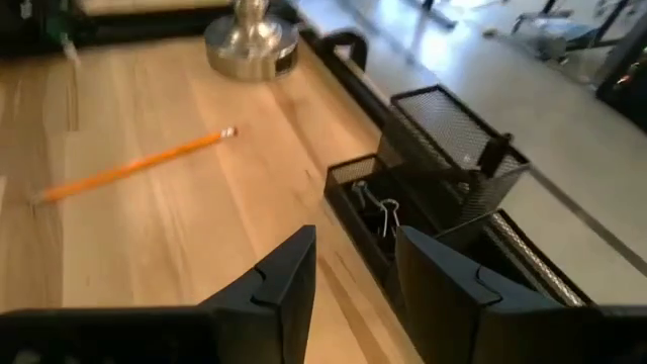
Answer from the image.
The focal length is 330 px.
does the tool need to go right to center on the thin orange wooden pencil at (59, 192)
no
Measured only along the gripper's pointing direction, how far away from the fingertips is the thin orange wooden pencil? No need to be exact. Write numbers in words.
seventeen centimetres
